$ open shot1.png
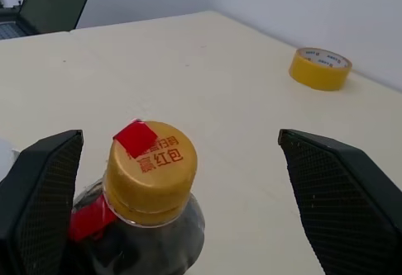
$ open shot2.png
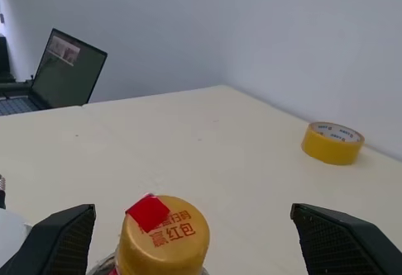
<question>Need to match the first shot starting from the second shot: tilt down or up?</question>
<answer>down</answer>
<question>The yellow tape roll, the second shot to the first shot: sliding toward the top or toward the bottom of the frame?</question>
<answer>toward the top</answer>
